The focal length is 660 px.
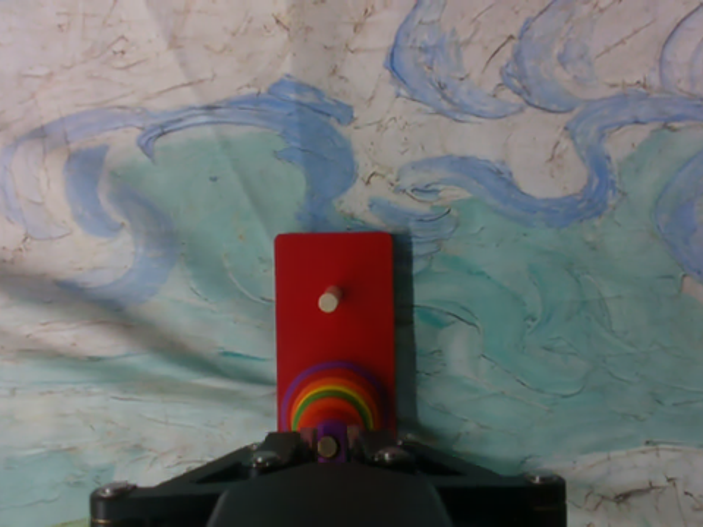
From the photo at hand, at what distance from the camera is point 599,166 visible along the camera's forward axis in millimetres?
327

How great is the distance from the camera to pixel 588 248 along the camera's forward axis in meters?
0.33

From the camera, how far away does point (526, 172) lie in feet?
1.08

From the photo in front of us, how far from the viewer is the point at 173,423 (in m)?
0.34

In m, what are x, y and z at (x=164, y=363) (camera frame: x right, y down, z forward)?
(-0.095, 0.051, 0.337)

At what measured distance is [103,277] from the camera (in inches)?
13.22

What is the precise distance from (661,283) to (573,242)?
0.154ft

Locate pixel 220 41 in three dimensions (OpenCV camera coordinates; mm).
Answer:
(-66, -111, 330)

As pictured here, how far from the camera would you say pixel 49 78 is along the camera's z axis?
33.3cm

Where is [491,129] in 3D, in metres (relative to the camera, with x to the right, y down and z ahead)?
(0.069, -0.066, 0.328)

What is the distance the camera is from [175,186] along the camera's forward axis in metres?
0.33

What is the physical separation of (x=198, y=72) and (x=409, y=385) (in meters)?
0.19

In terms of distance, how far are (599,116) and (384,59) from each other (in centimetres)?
10.9

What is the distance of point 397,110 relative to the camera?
0.33 m

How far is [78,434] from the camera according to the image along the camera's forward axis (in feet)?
1.11

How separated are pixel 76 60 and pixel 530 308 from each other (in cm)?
26.0

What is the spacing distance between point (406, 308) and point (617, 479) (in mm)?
134

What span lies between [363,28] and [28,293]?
0.22 metres
